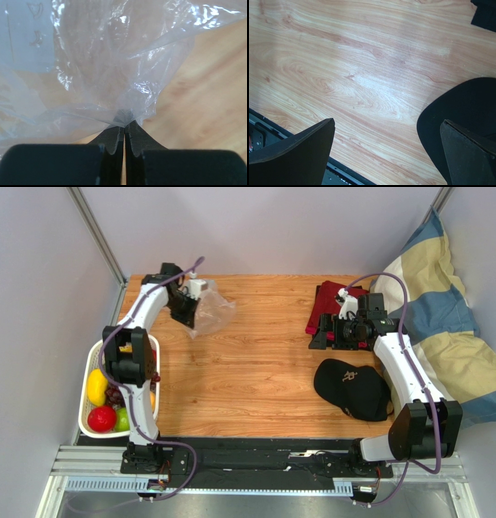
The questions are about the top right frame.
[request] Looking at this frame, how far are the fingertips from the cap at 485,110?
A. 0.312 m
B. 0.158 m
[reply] B
